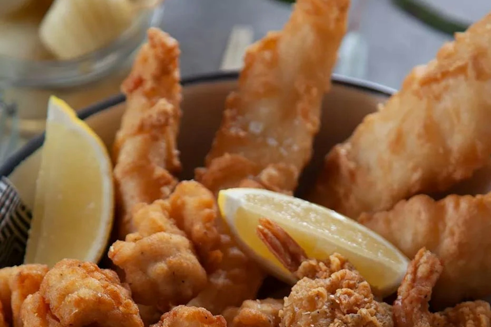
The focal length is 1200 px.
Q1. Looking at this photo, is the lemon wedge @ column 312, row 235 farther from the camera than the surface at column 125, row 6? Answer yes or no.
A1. no

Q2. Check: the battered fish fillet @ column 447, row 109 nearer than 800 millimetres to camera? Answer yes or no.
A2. yes

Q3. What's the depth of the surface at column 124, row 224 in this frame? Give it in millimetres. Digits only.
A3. 454

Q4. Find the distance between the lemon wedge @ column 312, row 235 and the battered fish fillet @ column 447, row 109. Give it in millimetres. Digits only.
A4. 72

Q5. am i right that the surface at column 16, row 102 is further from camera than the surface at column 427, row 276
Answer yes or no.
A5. yes

